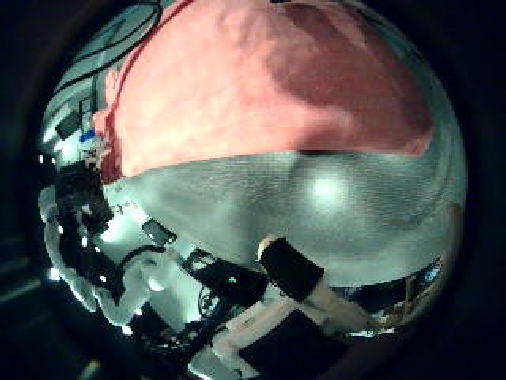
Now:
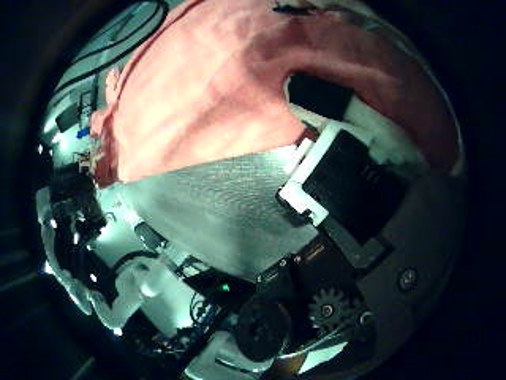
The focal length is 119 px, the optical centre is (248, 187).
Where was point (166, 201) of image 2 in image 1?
[172, 194]
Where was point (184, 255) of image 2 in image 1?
[191, 248]
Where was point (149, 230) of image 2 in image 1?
[157, 227]
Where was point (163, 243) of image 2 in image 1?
[171, 239]
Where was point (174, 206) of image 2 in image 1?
[180, 198]
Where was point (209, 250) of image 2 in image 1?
[215, 240]
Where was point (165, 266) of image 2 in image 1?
[171, 260]
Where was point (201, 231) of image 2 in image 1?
[207, 221]
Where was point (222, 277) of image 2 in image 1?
[228, 269]
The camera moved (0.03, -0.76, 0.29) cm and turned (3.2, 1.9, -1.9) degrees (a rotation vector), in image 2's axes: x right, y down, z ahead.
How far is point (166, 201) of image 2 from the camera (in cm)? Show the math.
Same point in image 1: (172, 194)
Lens distortion: too large to triangulate
Estimated depth: about 19.5 cm
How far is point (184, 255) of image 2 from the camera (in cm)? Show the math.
Same point in image 1: (191, 248)
Lens distortion: too large to triangulate
Estimated depth: about 45.2 cm
